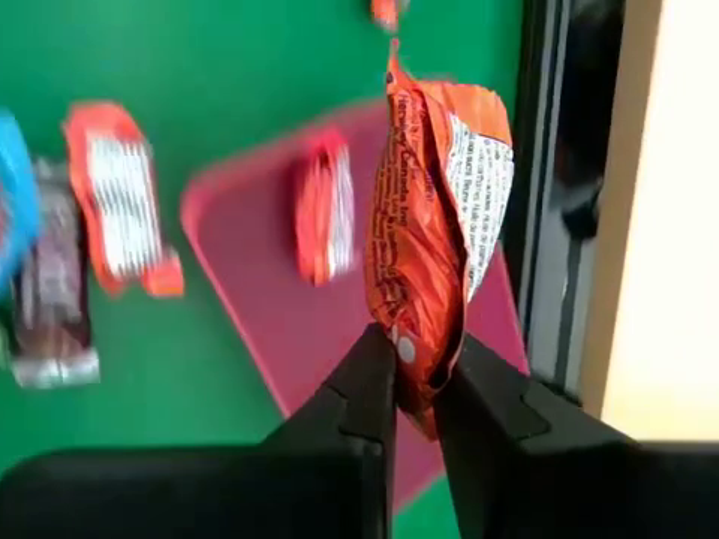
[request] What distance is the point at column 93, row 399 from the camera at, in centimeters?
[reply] I'd estimate 21.9cm.
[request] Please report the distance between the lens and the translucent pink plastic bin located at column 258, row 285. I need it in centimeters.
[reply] Its depth is about 24.5cm.
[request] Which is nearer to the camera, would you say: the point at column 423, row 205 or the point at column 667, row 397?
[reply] The point at column 423, row 205 sits closer.
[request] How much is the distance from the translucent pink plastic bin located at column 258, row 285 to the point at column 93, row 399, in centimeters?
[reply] Close to 9.0cm.
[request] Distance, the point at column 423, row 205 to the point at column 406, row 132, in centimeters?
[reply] Straight line: 1.3cm.
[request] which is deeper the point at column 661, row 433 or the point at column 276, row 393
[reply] The point at column 661, row 433.
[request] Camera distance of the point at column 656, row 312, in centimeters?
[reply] Around 41.6cm.
